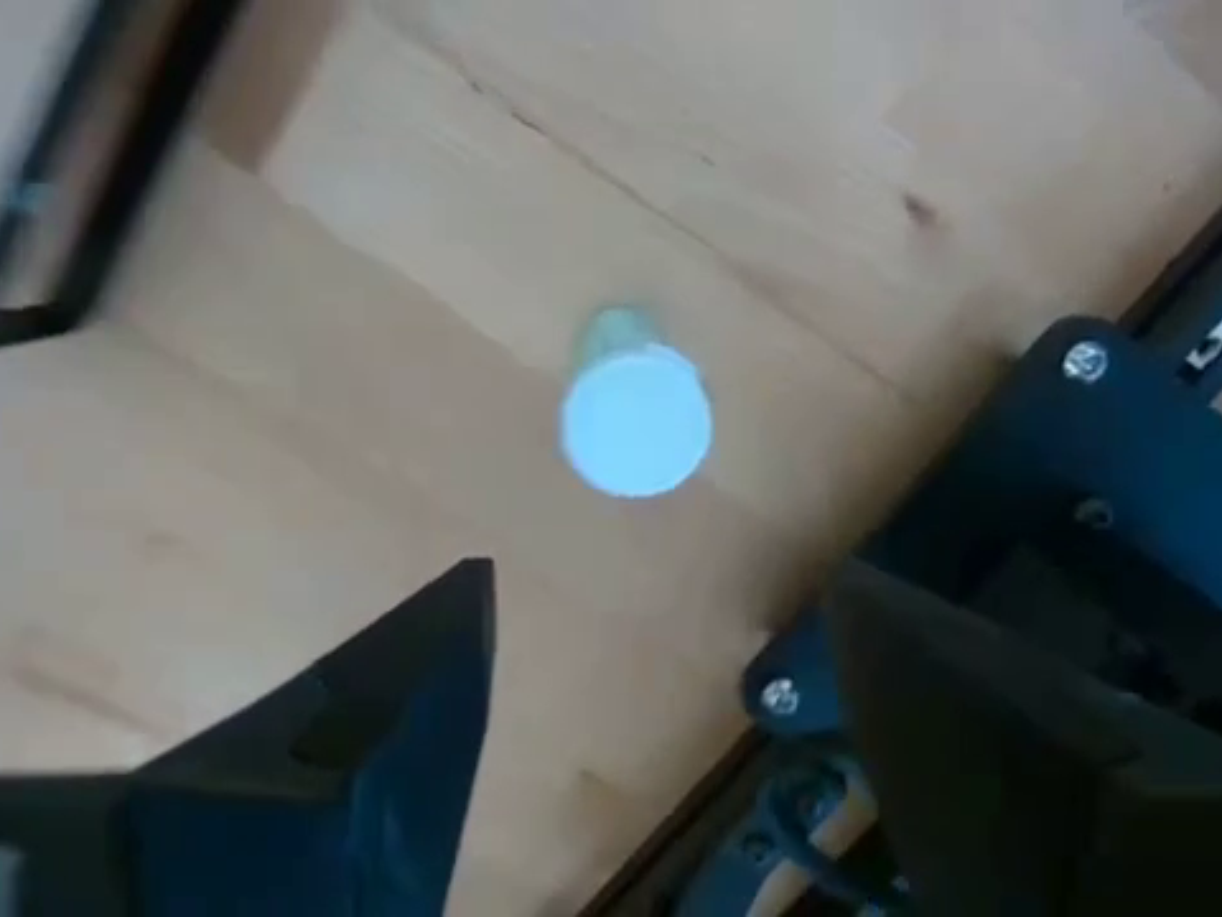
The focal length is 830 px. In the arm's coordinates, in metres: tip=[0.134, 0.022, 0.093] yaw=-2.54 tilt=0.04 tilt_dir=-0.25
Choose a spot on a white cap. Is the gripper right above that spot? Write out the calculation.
White cap: pixel (635, 411)
Spot straight below the gripper: (659, 484)
Error right in the image: about -0.005 m
Error up in the image: about 0.013 m
Image right, in the arm's axes = (cos(yaw), sin(yaw)) = (cos(-2.54), sin(-2.54)) = (-0.824, -0.566)
Image up, in the arm's axes = (-sin(yaw), cos(yaw)) = (0.566, -0.824)
Move = error right * image right + error up * image up = -0.005 * (-0.824, -0.566) + 0.013 * (0.566, -0.824) = (0.011, -0.008) m
Goal = tip + move = (0.134, 0.022) + (0.011, -0.008) = (0.145, 0.014) m
Distance to move = sqrt(0.011^2 + (-0.008)^2) = 0.014 m
Lined up (within 0.02 m)? 0.014 < 0.02, so yes
